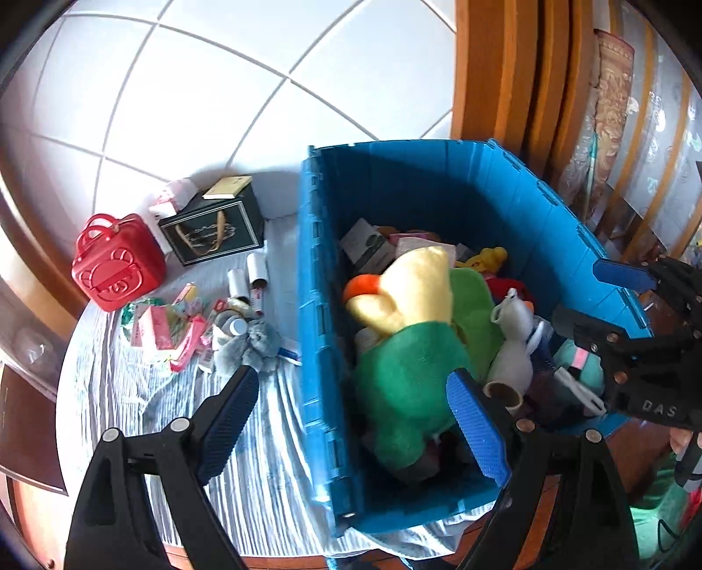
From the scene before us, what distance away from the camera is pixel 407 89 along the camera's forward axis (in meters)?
0.56

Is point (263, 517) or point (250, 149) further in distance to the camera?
point (250, 149)

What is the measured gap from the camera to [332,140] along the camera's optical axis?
66.2 cm

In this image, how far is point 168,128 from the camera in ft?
1.63

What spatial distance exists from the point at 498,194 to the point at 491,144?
4.61 inches

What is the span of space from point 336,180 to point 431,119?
0.41 meters

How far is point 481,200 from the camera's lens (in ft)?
1.77

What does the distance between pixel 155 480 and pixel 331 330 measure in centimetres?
56.2

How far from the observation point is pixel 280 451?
41.7 centimetres

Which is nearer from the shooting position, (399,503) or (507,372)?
(399,503)

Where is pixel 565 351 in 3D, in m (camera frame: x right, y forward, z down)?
(0.282, 0.262, 0.072)

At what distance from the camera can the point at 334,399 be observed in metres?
0.18

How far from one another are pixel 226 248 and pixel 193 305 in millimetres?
212

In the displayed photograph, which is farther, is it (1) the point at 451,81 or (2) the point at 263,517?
(1) the point at 451,81

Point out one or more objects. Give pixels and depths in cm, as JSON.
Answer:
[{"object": "grey plush", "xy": [252, 336], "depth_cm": 48.0}, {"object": "table", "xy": [263, 482], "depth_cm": 38.1}]

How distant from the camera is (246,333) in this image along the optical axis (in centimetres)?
48.9

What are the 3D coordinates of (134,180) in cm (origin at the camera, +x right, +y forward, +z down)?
(-65.8, 56.9, -35.4)

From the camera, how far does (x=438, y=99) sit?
591mm
